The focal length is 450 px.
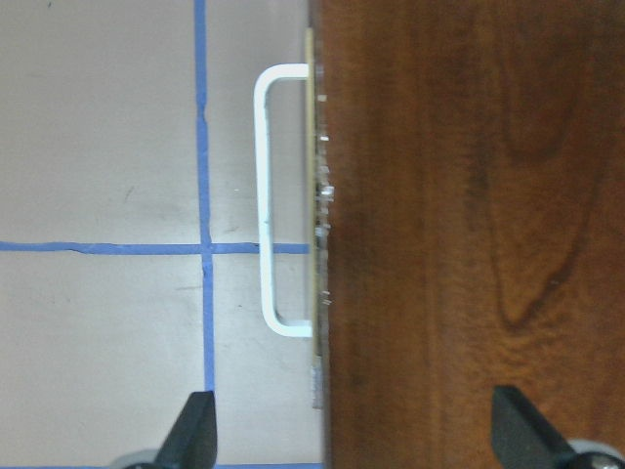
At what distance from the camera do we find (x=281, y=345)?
0.46 metres

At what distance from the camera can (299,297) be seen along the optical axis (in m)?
0.45

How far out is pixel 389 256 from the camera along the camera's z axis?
230 mm

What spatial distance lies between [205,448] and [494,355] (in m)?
0.17

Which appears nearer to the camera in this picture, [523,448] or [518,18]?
[523,448]

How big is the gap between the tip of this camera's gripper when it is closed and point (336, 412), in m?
0.09

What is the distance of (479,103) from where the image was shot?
219 millimetres

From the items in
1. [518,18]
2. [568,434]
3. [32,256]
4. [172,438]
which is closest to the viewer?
[172,438]

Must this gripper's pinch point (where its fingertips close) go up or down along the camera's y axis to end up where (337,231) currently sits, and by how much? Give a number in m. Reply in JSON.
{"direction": "up", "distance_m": 0.060}

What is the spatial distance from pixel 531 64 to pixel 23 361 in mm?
499

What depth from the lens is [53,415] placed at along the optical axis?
1.505 ft

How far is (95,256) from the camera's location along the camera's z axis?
0.43m

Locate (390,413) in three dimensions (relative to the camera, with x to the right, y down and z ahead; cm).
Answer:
(4.1, 9.7, 24.7)

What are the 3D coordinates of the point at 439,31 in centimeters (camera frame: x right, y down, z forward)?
(5.8, -9.6, 21.2)

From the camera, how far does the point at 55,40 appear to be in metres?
0.40

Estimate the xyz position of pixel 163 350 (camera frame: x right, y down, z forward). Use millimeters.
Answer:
(-152, 114, 455)

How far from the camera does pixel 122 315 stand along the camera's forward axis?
446mm

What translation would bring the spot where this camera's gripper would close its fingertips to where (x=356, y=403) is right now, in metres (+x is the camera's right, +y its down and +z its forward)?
(0.010, 0.032, 0.084)

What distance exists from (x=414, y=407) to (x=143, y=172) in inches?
12.47

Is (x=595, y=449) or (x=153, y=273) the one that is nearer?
(x=595, y=449)

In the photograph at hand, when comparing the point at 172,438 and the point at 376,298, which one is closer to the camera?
the point at 172,438

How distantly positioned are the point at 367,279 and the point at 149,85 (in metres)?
0.30

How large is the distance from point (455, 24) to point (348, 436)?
21.7cm

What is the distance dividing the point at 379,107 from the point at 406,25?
0.04 meters

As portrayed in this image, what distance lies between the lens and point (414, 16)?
0.21 metres

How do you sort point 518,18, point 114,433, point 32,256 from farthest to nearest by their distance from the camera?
point 114,433
point 32,256
point 518,18

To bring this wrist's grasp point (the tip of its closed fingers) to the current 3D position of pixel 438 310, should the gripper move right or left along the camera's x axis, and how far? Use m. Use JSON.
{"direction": "right", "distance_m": 0.052}
